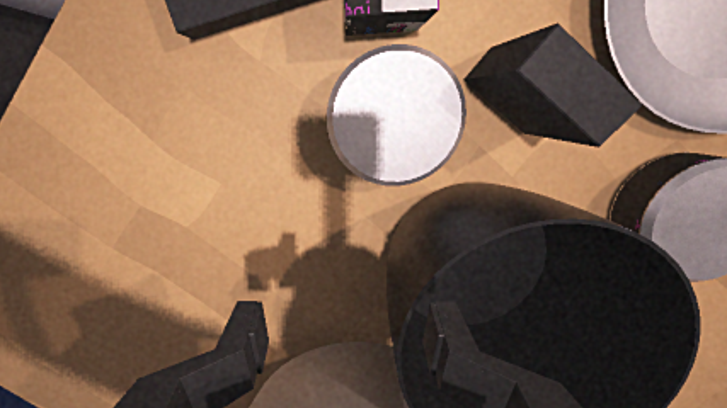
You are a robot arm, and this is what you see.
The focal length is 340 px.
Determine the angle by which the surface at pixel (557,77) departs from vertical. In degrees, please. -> 90°
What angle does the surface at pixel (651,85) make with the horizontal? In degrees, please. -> 22°
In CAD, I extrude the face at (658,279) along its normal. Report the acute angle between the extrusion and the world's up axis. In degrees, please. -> 89°
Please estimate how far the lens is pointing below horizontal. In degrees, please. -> 73°
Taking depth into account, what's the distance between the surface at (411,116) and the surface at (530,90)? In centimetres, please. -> 6 centimeters
